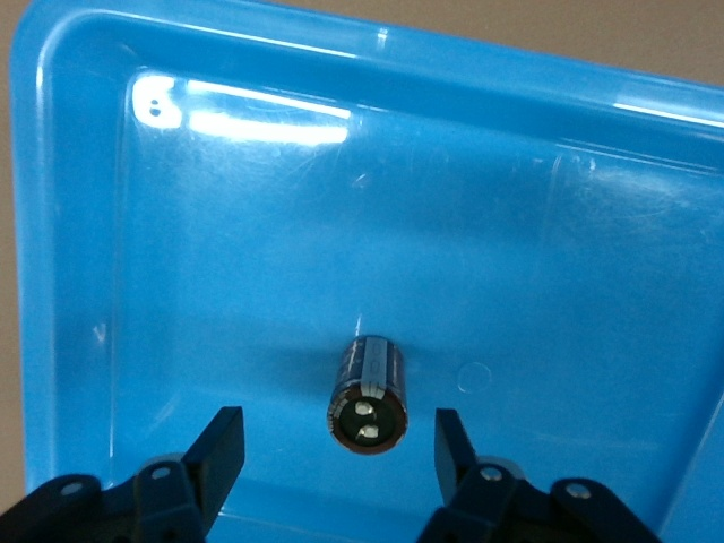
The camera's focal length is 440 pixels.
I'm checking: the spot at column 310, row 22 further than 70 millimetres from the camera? Yes.
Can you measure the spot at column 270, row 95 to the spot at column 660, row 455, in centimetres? Close to 25 centimetres.
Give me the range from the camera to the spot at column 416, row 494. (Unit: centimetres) 23 centimetres.
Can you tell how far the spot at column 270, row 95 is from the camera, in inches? About 7 inches.
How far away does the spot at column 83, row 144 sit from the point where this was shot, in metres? About 0.17 metres from the camera.
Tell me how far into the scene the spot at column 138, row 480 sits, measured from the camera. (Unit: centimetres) It's about 11 centimetres away.
